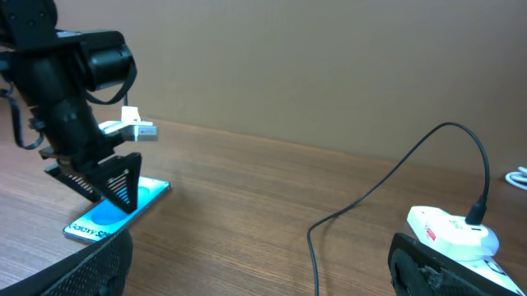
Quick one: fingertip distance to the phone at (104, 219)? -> 338 millimeters
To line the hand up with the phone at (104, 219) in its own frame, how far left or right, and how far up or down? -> left by 210 millimeters; down by 164 millimeters
